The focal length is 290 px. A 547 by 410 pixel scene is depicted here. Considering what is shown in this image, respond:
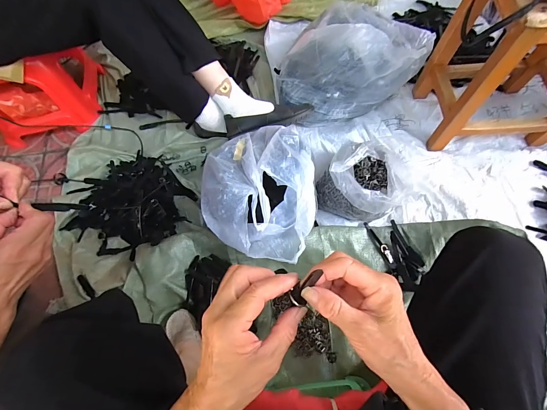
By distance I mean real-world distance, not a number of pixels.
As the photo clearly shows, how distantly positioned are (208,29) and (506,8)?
0.844 metres

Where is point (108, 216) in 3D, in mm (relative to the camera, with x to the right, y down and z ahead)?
(-442, 31, 759)

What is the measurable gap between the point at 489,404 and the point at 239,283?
12.08 inches

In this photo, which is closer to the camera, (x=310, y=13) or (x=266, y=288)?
(x=266, y=288)

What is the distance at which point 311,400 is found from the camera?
1.395 feet

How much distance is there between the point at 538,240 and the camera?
68.7 cm

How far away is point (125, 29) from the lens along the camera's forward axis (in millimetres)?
623

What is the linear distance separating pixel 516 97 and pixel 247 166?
0.846 metres

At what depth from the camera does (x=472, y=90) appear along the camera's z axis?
63.9 centimetres

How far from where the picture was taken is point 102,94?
0.932 m

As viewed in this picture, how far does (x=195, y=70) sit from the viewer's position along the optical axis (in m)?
0.716

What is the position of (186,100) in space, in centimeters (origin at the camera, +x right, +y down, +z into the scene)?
(-23.1, -27.7, 75.8)

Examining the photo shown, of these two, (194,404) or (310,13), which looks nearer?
(194,404)

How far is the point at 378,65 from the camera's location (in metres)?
0.744

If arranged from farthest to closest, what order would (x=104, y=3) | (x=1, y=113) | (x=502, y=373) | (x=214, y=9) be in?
1. (x=214, y=9)
2. (x=1, y=113)
3. (x=104, y=3)
4. (x=502, y=373)

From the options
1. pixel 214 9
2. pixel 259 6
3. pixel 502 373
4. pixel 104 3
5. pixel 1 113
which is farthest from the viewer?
pixel 214 9

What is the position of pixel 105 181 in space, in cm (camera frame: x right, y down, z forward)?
(-46.7, -6.5, 78.7)

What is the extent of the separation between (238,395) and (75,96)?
0.945 m

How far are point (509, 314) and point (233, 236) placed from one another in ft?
1.504

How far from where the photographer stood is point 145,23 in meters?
0.631

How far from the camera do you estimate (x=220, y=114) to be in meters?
0.786

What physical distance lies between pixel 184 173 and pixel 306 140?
14.46 inches

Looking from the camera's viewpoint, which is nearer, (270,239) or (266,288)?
(266,288)
